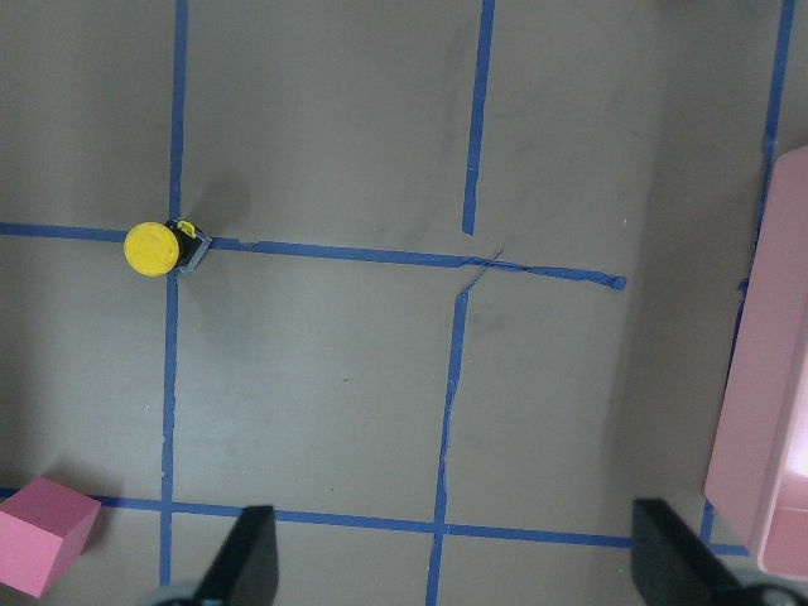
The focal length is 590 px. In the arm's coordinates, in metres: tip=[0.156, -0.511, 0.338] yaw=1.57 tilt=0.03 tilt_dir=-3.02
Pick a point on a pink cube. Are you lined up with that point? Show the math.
Pink cube: pixel (46, 520)
Where the gripper would land: (425, 342)
Offset right in the picture ≈ -0.310 m
Offset up in the picture ≈ -0.131 m
Picture right, in the arm's axes = (cos(yaw), sin(yaw)) = (cos(1.57), sin(1.57)) = (0.001, 1.000)
Picture up, in the arm's axes = (-sin(yaw), cos(yaw)) = (-1.000, 0.001)
Move = offset right · picture right + offset up · picture up = -0.310 · (0.001, 1.000) + (-0.131) · (-1.000, 0.001) = (0.131, -0.310) m
New position = tip + move = (0.156, -0.511) + (0.131, -0.310) = (0.287, -0.821) m
Distance to move = √(0.131² + (-0.310)²) = 0.337 m
Lined up (within 0.02 m)? 0.337 ≥ 0.02, so no
